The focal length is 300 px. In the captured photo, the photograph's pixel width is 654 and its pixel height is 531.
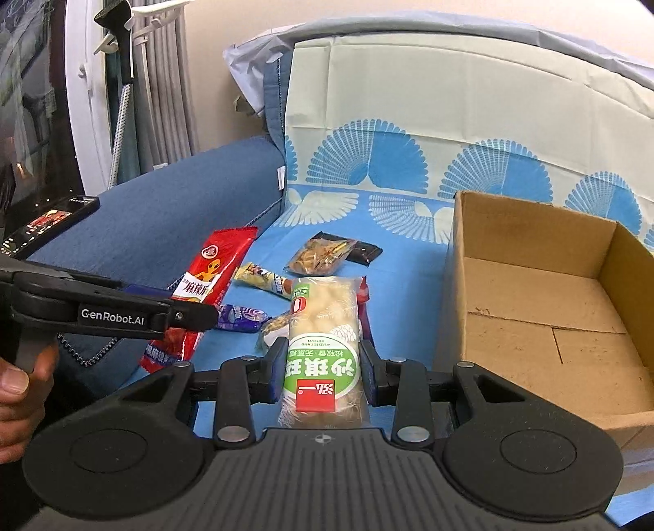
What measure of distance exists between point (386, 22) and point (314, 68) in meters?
0.208

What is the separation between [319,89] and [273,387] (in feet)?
2.266

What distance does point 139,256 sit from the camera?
1.064 ft

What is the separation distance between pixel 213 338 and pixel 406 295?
25.8 cm

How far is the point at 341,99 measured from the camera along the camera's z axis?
0.606 metres

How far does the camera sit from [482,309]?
0.325 m

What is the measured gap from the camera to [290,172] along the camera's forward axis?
2.247 ft

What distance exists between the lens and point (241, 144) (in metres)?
0.620

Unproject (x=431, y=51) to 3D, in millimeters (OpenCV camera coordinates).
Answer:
(234, -486, 506)

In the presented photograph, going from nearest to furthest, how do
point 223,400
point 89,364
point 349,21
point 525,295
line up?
point 223,400 < point 89,364 < point 525,295 < point 349,21

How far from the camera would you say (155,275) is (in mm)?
352

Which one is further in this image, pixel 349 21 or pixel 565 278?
pixel 349 21

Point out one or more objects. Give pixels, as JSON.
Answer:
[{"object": "clear-wrapped pastry bar", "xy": [322, 347]}]

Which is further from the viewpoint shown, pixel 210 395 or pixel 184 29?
pixel 184 29

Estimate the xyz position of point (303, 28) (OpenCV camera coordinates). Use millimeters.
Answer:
(-49, -602, 568)

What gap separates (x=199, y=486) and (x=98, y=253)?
0.334 meters

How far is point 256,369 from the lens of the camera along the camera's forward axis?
97mm

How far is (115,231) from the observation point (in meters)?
0.300
